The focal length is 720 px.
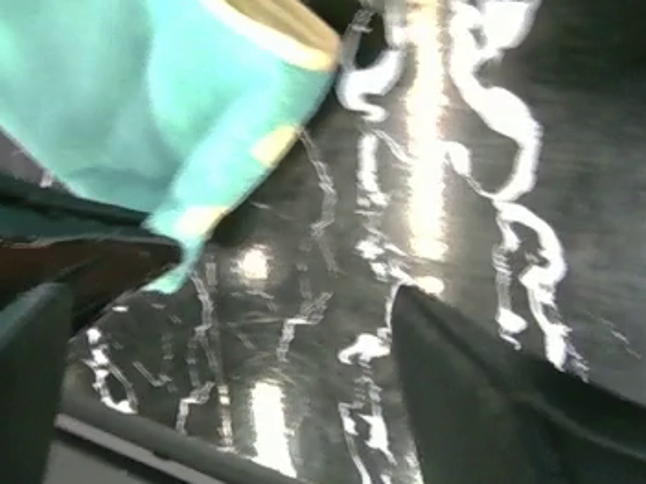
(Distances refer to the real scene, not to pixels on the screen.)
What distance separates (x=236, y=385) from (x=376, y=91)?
156 mm

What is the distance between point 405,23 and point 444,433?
5.98 inches

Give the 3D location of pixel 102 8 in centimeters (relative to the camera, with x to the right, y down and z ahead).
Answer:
(-8.5, -9.1, 26.7)

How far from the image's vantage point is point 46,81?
11.55 inches

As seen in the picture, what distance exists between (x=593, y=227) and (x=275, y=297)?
12.7 cm

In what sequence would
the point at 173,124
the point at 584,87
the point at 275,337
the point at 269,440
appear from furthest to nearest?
1. the point at 269,440
2. the point at 275,337
3. the point at 173,124
4. the point at 584,87

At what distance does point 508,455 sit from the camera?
0.285 ft

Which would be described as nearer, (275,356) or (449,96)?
(449,96)

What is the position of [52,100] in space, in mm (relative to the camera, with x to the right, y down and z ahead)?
(-116, -61, 296)

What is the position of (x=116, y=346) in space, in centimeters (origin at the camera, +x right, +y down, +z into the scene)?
(-10.6, 5.4, 36.3)

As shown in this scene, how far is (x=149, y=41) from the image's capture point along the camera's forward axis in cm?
26.4

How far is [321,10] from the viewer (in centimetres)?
24.0

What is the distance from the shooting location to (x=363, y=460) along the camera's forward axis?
0.308m

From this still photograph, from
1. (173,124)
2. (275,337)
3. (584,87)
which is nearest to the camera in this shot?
(584,87)

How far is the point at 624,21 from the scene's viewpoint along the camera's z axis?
20.0 centimetres

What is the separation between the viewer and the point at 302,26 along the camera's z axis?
8.87 inches

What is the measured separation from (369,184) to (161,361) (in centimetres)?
15.5

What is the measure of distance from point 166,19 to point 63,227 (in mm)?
85

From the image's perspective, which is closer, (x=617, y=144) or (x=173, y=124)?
(x=617, y=144)

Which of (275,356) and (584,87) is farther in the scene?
(275,356)

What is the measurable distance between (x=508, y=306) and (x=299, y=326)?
0.286 ft

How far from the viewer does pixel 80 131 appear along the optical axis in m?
0.296

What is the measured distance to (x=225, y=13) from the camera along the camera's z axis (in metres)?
0.218
